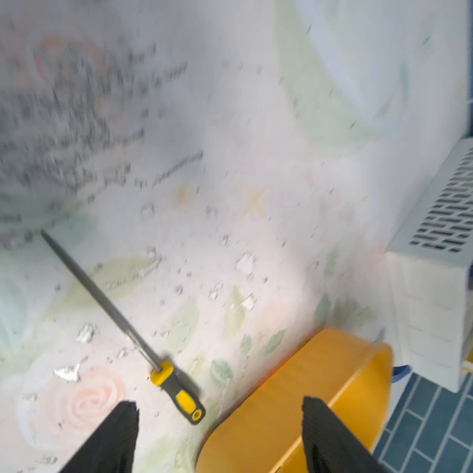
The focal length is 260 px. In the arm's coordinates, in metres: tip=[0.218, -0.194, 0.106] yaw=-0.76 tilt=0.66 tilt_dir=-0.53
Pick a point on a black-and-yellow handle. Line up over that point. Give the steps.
Black-and-yellow handle: at (165, 380)
Where the gripper would land: (131, 294)
Gap right in the image ≈ 0.014 m
Gap up in the image ≈ -0.063 m
Image right, in the arm's axes = (cos(yaw), sin(yaw)) = (cos(-0.76), sin(-0.76)) = (0.725, -0.689)
Image up, in the arm's axes = (-sin(yaw), cos(yaw)) = (0.689, 0.725)
Move = gap right × image right + gap up × image up = 0.014 × (0.725, -0.689) + (-0.063) × (0.689, 0.725) = (-0.033, -0.055) m
New position = tip + move = (0.218, -0.194) + (-0.033, -0.055) = (0.185, -0.249) m
Length of the move = √((-0.033)² + (-0.055)²) = 0.064 m
Already lined up (within 0.02 m)? 0.064 ≥ 0.02, so no
